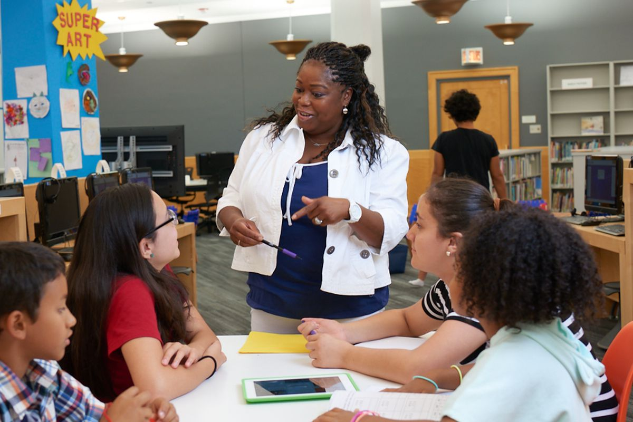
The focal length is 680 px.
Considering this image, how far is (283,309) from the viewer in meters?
2.03

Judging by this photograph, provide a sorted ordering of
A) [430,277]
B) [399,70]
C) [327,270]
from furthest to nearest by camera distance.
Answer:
[399,70], [430,277], [327,270]

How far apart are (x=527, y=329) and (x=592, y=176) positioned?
4.04 meters

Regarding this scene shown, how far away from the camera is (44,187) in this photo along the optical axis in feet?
11.5

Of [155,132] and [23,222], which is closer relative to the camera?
[23,222]

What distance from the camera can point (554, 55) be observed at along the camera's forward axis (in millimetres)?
10539

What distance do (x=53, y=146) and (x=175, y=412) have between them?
13.4ft

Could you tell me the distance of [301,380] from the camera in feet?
5.16

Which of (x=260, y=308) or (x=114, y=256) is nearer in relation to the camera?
(x=114, y=256)

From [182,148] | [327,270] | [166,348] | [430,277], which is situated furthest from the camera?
[430,277]

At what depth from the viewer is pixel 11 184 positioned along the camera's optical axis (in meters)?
3.24

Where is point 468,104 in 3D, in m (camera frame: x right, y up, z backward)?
(1.16, 0.81, -5.15)

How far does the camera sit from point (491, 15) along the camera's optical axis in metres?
10.8

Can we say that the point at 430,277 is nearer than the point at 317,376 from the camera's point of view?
No

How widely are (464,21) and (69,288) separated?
10295 mm

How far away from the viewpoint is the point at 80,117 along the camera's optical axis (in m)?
5.27

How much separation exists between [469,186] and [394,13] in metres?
10.1

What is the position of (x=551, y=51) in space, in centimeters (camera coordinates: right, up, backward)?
(367, 249, -1055)

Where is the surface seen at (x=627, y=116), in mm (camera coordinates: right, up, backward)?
(4629, 1399, -10039)

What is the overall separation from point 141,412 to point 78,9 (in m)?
4.57

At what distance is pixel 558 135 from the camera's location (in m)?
10.4

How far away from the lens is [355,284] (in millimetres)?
1965

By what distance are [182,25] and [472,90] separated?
4.83 meters
